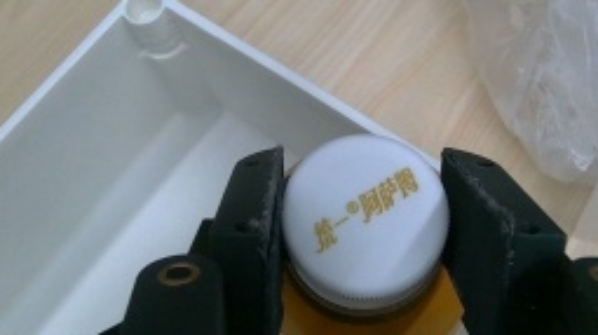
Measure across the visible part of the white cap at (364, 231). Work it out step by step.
Physical size ≈ 3.2 cm
Edge pixels: (364, 134), (364, 310)
Size in pixels = 310 - 134 = 176 px
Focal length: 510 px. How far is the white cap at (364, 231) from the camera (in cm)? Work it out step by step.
Depth = focal length * physical size / size in pixels = 510 * 3.2 / 176 = 9.3 cm
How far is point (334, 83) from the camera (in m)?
0.285
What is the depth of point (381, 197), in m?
0.092
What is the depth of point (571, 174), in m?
0.238
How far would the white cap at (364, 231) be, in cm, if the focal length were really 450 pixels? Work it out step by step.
Depth = focal length * physical size / size in pixels = 450 * 3.2 / 176 = 8.2 cm
